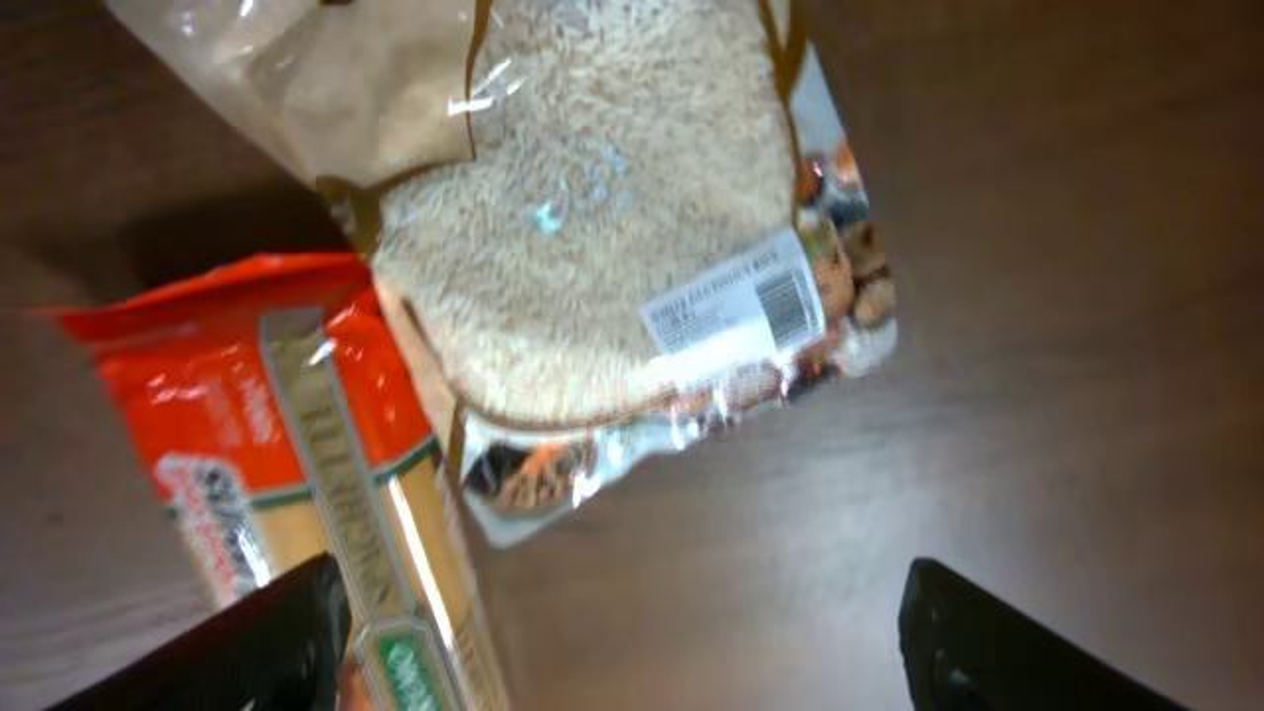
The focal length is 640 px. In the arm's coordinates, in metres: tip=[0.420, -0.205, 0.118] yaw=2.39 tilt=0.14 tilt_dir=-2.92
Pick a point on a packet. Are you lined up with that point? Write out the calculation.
Packet: pixel (251, 368)
Spot straight below the gripper: (602, 376)
Gap right in the image: about -0.096 m
Gap up in the image: about 0.005 m
Image right, in the arm's axes = (cos(yaw), sin(yaw)) = (cos(2.39), sin(2.39)) = (-0.731, 0.683)
Image up, in the arm's axes = (-sin(yaw), cos(yaw)) = (-0.683, -0.731)
Move = gap right * image right + gap up * image up = -0.096 * (-0.731, 0.683) + 0.005 * (-0.683, -0.731) = (0.067, -0.069) m
Goal = tip + move = (0.420, -0.205) + (0.067, -0.069) = (0.487, -0.274) m
Length of the move = sqrt(0.067^2 + (-0.069)^2) = 0.096 m
Lined up (within 0.02 m)? 0.096 >= 0.02, so no
